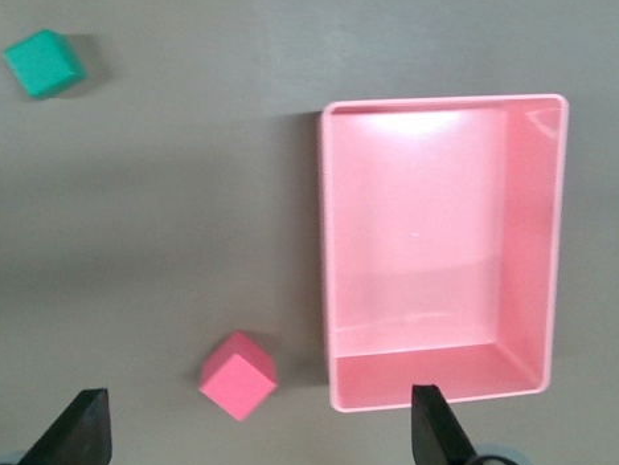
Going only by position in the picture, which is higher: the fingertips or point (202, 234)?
point (202, 234)
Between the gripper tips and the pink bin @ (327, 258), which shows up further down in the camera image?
the gripper tips
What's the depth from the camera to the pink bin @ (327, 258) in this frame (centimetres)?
around 52.9 cm
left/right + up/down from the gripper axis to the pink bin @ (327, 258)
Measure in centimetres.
right by 4.7 cm; down by 3.4 cm
